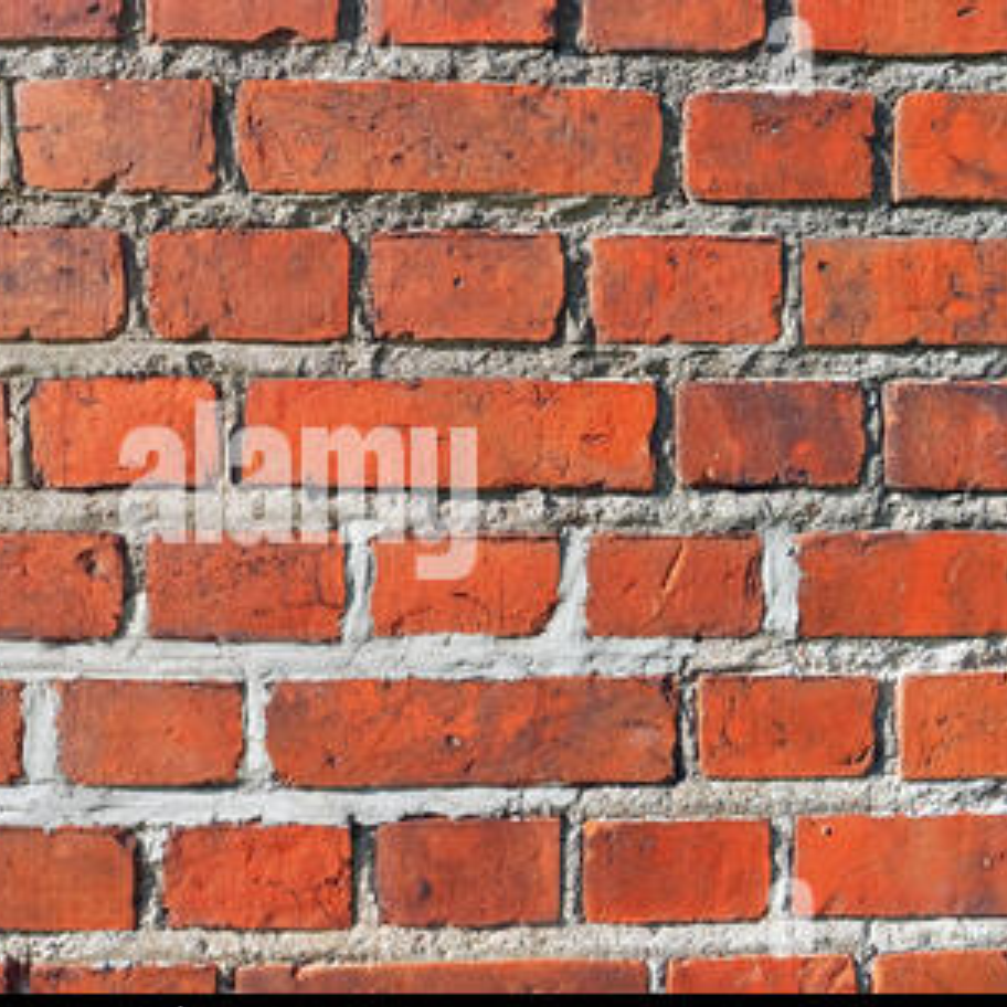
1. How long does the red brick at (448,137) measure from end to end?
23.5cm.
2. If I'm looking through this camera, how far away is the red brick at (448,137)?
98.9cm.
